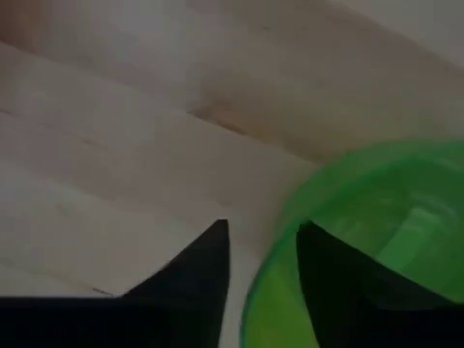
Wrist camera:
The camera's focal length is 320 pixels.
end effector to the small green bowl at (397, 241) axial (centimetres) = 0.9
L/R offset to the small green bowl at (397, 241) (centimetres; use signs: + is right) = 5.3
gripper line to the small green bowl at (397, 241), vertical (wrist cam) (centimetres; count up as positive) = -1.1
